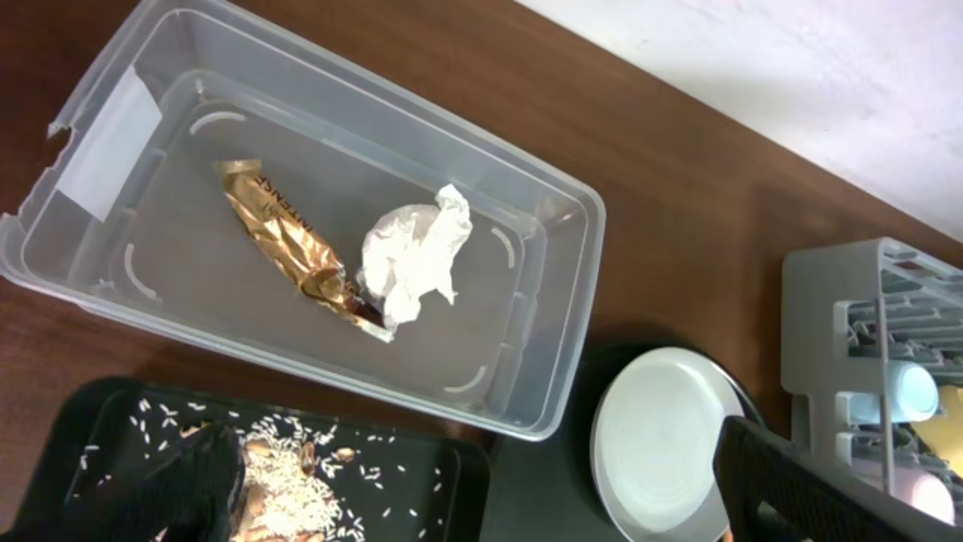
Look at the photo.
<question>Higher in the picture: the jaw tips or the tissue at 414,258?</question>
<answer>The tissue at 414,258 is higher in the picture.</answer>
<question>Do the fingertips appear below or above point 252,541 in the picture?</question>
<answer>The fingertips appear above point 252,541 in the picture.</answer>
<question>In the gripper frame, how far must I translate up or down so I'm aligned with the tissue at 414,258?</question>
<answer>It's 0.077 meters down.</answer>
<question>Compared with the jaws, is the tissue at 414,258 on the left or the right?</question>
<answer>Left, no doubt.</answer>
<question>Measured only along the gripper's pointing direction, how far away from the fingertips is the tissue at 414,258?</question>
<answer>It's 0.256 meters.</answer>
